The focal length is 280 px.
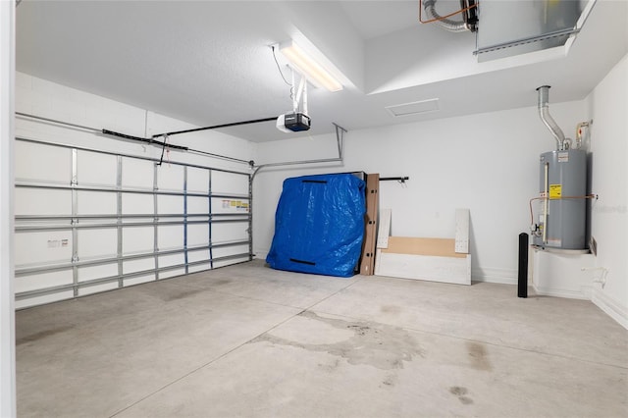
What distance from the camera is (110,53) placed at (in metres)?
2.80

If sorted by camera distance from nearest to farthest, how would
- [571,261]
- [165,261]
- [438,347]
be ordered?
1. [438,347]
2. [571,261]
3. [165,261]

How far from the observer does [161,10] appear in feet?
7.34

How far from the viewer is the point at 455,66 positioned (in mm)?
3154

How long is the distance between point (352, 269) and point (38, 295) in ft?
13.3

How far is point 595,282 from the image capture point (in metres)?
3.21

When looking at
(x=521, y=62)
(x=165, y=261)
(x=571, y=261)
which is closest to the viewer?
(x=521, y=62)

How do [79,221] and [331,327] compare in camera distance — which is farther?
[79,221]

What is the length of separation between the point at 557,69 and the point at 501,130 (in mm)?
1300

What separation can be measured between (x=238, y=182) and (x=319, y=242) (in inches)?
92.8

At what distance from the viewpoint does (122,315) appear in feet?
9.43

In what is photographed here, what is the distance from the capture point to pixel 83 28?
243cm

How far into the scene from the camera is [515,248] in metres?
4.09

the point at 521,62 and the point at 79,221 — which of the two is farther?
the point at 79,221

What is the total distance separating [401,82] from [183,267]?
4.40 meters

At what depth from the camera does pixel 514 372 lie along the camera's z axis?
1.85m

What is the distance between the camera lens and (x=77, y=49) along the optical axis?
108 inches

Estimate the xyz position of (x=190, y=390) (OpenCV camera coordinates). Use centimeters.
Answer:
(-73, 107, 167)

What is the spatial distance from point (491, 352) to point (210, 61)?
366 cm

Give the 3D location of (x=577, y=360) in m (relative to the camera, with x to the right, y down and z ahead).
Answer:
(1.85, 1.07, 1.99)

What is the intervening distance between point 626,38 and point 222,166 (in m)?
5.60

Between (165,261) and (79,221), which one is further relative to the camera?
(165,261)

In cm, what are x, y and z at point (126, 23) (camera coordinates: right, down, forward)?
(-158, -157, 238)
